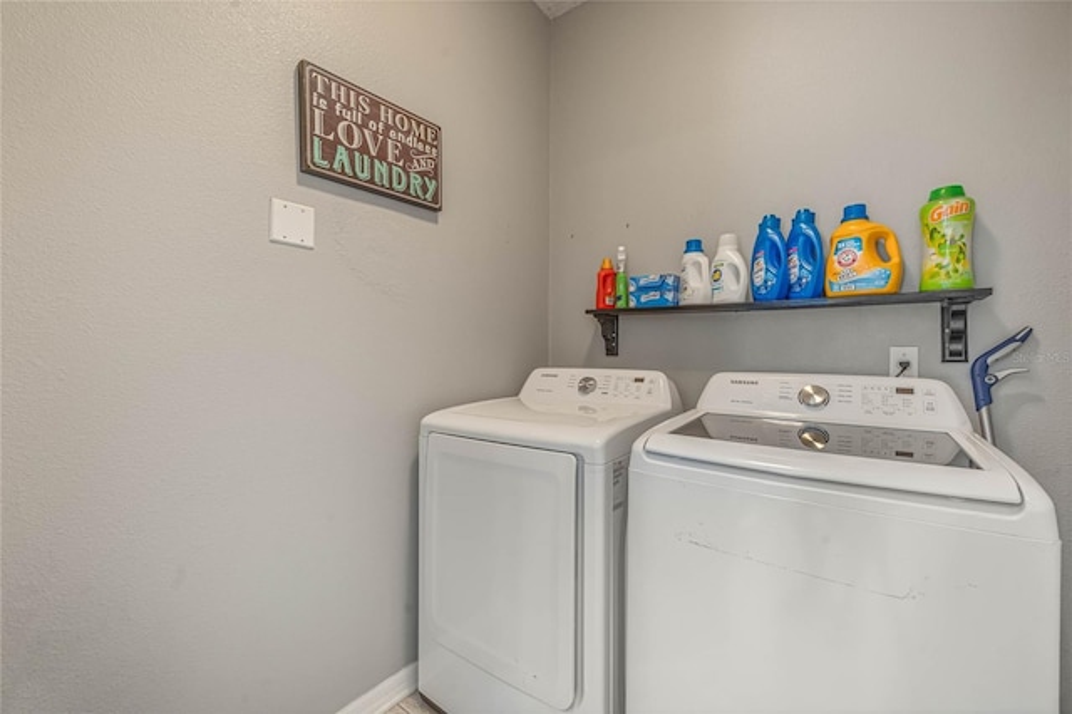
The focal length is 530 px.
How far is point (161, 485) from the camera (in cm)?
106.9
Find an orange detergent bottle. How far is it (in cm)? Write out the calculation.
Pixel: (863, 257)
Edge pixels: (858, 203), (865, 294)
Span in the image = √((865 - 858)² + (294 - 203)²) = 91 px
Physical span ≈ 23.8 cm
Depth = focal length · physical span / span in the image = 530 · 23.8 / 91 = 138.6 cm
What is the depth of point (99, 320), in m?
0.99
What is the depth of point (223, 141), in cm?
113.4
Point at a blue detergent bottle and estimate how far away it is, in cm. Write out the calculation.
Pixel: (804, 257)
Edge pixels: (804, 208), (806, 297)
Span in the image = √((806 - 804)² + (297 - 208)²) = 89 px
Physical span ≈ 24.6 cm
Depth = focal length · physical span / span in the image = 530 · 24.6 / 89 = 146.5 cm
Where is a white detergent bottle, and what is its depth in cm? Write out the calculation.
Pixel: (729, 272)
Edge pixels: (727, 233), (729, 300)
Span in the image = √((729 - 727)² + (300 - 233)²) = 67 px
Physical span ≈ 20.0 cm
Depth = focal length · physical span / span in the image = 530 · 20.0 / 67 = 158.2 cm
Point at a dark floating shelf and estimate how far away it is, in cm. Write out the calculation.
Pixel: (900, 299)
Edge pixels: (588, 312), (990, 292)
Span in the image = √((990 - 588)² + (312 - 292)²) = 402 px
Physical span ≈ 102.1 cm
Depth = focal length · physical span / span in the image = 530 · 102.1 / 402 = 134.6 cm
